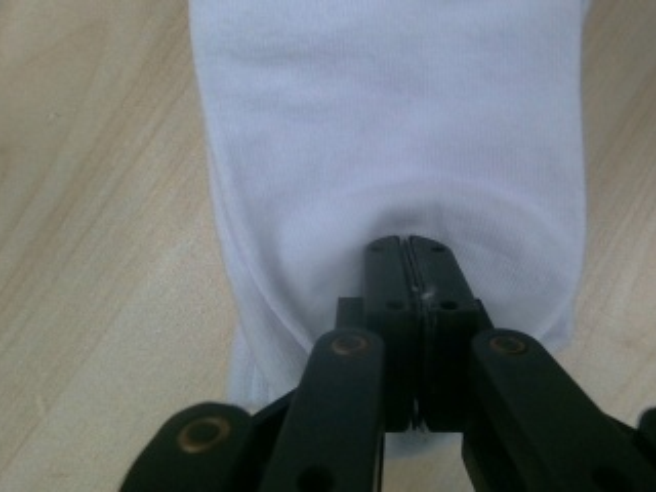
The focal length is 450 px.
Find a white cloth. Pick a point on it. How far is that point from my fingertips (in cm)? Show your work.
Where the fingertips would meet: at (398, 275), depth ~ 11.4 cm
White cloth: at (392, 107), depth ~ 11.1 cm
Ahead = object depth - fingertip depth = 11.1 - 11.4 = -0.3 cm
Right of the fingertips ~ -0.2 cm
Down from the fingertips ~ -4.2 cm
Distance = sqrt(ahead**2 + right**2 + down**2) = sqrt((-0.3)**2 + (-0.2)**2 + (-4.2)**2) = 4.2 cm
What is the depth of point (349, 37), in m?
0.109
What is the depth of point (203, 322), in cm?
11.7
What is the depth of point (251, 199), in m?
0.105
